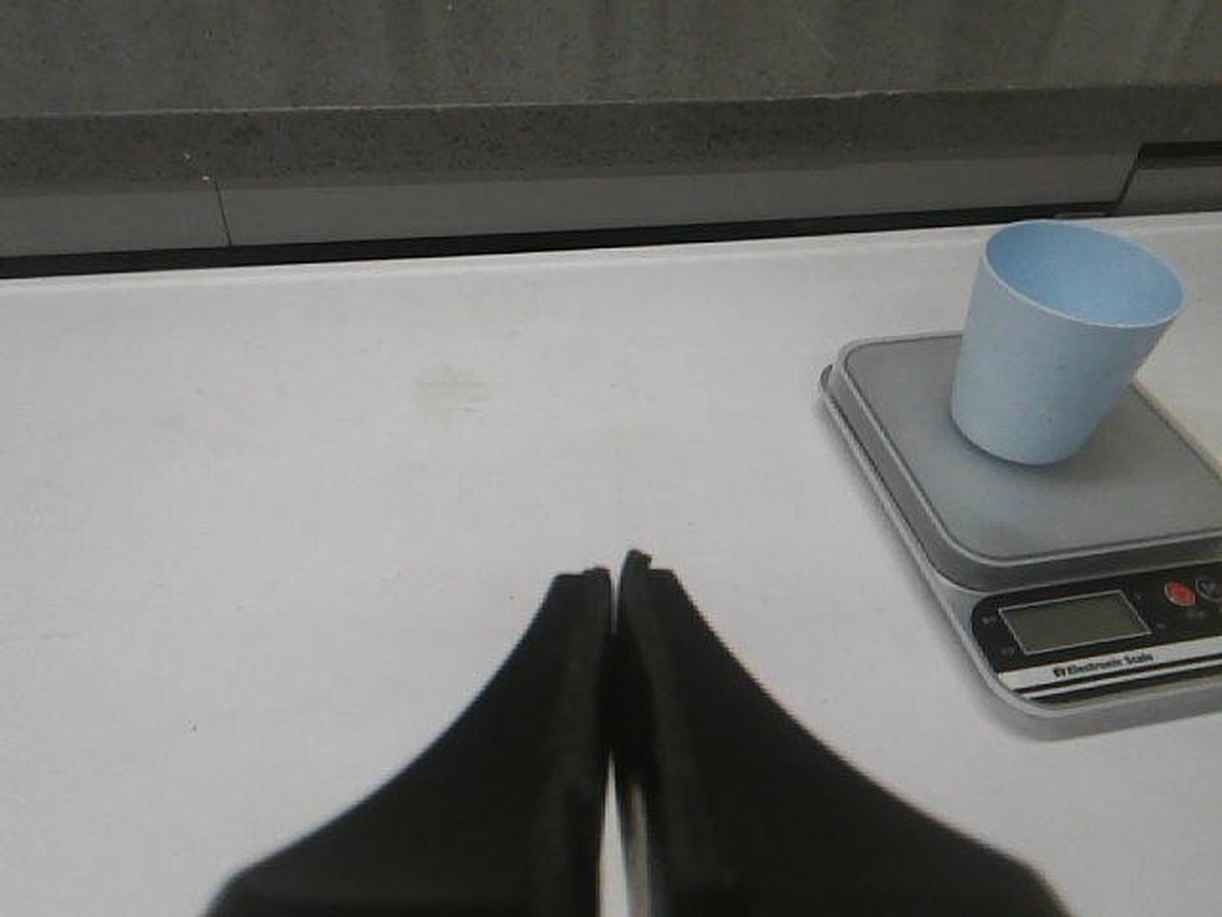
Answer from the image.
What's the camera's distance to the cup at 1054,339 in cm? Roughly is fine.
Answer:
Roughly 35 centimetres.
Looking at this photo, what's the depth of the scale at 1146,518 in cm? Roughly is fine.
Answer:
39 centimetres.
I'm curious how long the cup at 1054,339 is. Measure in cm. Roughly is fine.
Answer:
Around 10 centimetres long.
